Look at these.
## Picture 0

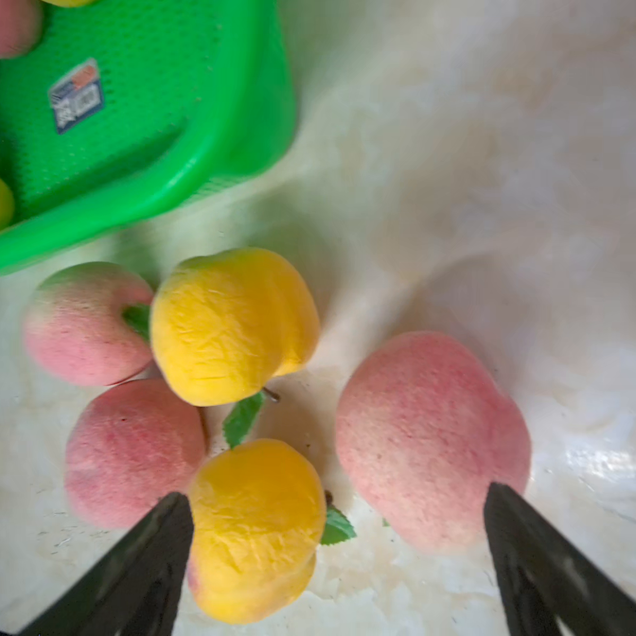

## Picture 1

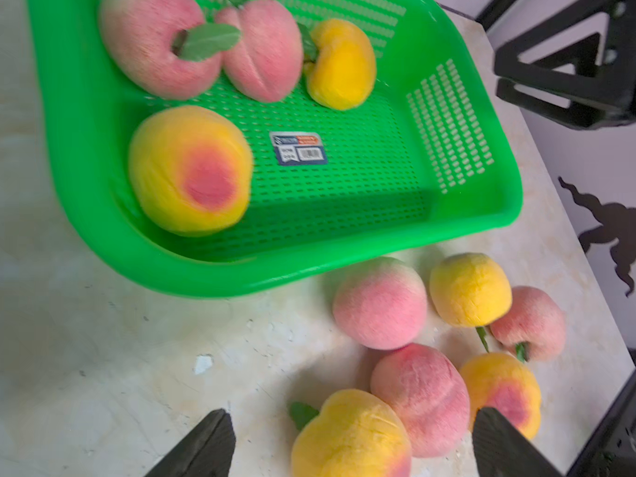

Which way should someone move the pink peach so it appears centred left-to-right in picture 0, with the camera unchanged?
right

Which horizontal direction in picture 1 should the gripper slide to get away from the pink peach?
left

